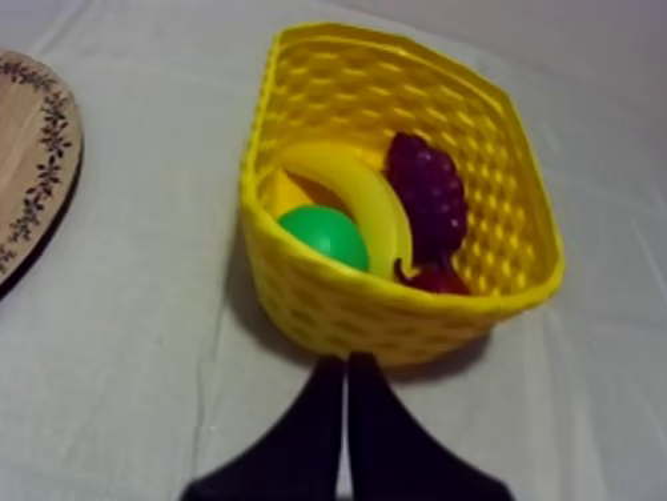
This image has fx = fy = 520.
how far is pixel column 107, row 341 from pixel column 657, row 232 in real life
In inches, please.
around 21.0 inches
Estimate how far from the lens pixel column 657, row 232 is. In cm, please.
around 48.8 centimeters
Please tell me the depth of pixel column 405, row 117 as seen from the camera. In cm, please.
around 40.1 centimeters
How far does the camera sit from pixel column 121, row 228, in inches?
around 12.8 inches
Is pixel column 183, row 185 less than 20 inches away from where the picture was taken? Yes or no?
yes
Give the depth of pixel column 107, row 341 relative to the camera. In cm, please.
around 27.7 centimeters
